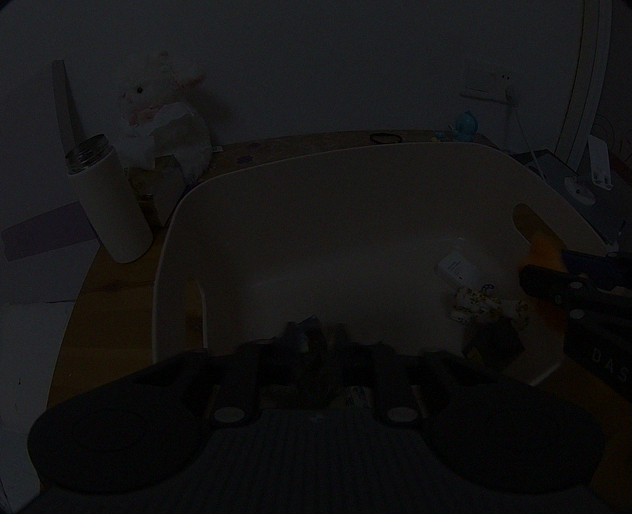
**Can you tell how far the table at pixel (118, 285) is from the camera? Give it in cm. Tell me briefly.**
Roughly 29.1 cm from the viewpoint.

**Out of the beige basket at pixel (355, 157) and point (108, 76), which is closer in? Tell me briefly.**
the beige basket at pixel (355, 157)

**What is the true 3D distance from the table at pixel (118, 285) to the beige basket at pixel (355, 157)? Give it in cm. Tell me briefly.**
Around 29.7 cm, point to point.

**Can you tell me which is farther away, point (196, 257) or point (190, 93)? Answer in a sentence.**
Point (190, 93) is the more distant one.

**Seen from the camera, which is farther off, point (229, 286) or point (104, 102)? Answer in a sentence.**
Point (104, 102) is further away.

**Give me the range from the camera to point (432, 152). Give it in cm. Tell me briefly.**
Close to 24.3 cm.

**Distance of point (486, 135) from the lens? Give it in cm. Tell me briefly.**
Depth: 57.3 cm.

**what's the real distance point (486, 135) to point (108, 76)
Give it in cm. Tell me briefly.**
approx 81.9 cm

